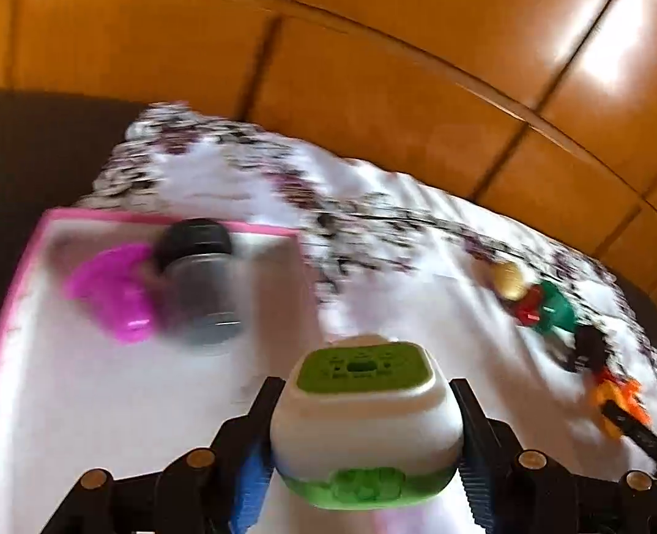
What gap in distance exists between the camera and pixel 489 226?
494mm

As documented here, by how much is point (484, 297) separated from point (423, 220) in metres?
0.114

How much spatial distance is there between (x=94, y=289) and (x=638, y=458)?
20.94 inches

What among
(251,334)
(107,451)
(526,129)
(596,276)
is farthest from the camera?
(596,276)

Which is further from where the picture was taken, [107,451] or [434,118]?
[434,118]

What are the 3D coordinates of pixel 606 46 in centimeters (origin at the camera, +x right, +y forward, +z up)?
(40.4, 37.5, 34.6)

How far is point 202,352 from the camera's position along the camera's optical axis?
0.208 metres

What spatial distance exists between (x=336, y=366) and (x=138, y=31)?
480 millimetres

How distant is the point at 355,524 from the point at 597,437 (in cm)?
28.9

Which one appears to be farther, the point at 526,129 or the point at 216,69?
the point at 526,129

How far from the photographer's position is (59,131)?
31.2 cm

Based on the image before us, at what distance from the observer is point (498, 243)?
1.535 ft

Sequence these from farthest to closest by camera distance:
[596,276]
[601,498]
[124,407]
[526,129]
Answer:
1. [596,276]
2. [526,129]
3. [124,407]
4. [601,498]

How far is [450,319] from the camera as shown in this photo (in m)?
0.314

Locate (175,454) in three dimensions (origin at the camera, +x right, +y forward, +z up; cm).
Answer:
(-7.9, 16.1, -9.2)

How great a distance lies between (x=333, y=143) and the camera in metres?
0.504

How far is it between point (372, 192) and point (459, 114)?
19.8 cm

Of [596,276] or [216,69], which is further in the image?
[596,276]

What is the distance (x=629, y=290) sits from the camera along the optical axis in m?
0.624

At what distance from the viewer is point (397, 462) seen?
76mm

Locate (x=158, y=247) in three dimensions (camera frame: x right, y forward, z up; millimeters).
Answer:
(-97, 199, 12)

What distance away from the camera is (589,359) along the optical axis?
336 millimetres

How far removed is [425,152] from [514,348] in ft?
1.050
